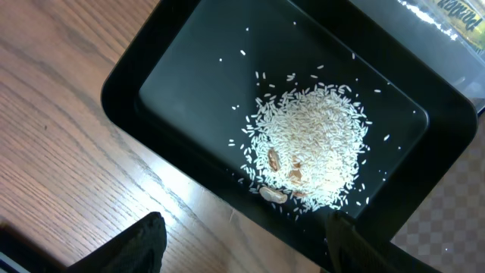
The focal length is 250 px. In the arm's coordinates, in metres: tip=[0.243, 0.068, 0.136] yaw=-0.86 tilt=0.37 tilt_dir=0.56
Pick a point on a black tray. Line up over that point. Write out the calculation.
Black tray: pixel (169, 98)
Going straight down, the gripper lands at: (235, 158)
Offset right in the picture ≈ -0.062 m
Offset up in the picture ≈ 0.056 m
Picture right, in the arm's axes = (cos(yaw), sin(yaw)) = (cos(-0.86), sin(-0.86)) = (0.652, -0.758)
Picture up, in the arm's axes = (-sin(yaw), cos(yaw)) = (0.758, 0.652)
Move = offset right × picture right + offset up × picture up = -0.062 × (0.652, -0.758) + 0.056 × (0.758, 0.652) = (0.002, 0.084) m
New position = tip + move = (0.243, 0.068) + (0.002, 0.084) = (0.245, 0.152) m
Length of the move = √(0.002² + 0.084²) = 0.084 m
Already lined up (within 0.02 m)? 0.084 ≥ 0.02, so no
